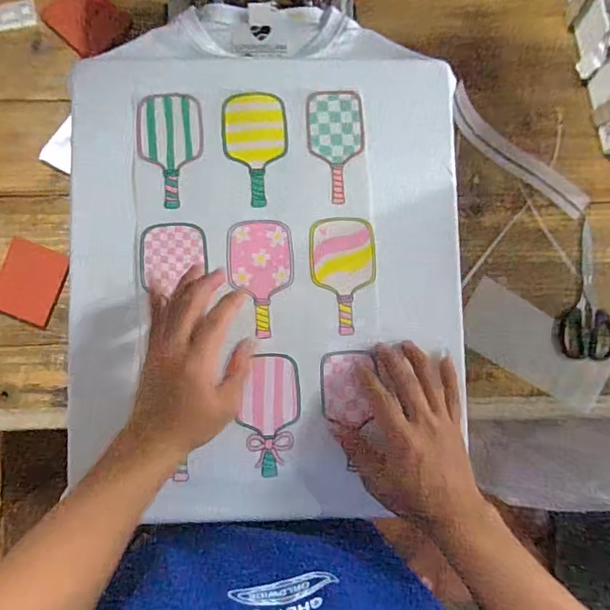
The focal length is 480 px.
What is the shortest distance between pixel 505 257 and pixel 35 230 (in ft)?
1.97

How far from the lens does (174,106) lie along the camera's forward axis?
476mm

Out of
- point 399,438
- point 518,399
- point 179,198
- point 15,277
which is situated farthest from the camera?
point 518,399

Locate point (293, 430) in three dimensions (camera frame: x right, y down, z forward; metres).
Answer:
(-0.012, 0.120, 0.462)

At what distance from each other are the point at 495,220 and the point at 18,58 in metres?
0.65

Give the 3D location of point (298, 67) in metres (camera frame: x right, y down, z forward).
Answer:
(-0.009, -0.256, 0.521)

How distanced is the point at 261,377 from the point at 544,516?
1401mm

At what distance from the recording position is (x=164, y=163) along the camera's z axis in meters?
0.47

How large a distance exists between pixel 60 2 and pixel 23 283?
369mm

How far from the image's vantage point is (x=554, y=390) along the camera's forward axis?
0.64 metres

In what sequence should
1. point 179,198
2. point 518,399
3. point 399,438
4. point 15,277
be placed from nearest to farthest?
point 399,438 < point 179,198 < point 15,277 < point 518,399

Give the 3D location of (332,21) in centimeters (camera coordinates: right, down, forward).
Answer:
(2.9, -32.0, 55.0)

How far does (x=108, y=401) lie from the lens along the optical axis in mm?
444

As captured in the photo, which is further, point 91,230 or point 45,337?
point 45,337

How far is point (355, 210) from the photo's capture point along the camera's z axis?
1.601 ft

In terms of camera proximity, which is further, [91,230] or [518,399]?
[518,399]

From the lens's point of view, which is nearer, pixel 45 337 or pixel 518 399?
pixel 45 337

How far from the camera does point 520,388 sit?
63.8 cm

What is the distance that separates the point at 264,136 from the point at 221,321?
204mm

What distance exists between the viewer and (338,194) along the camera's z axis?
0.49 metres

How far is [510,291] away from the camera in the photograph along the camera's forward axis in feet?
2.13

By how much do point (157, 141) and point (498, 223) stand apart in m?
0.44

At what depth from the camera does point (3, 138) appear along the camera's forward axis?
56.4 cm
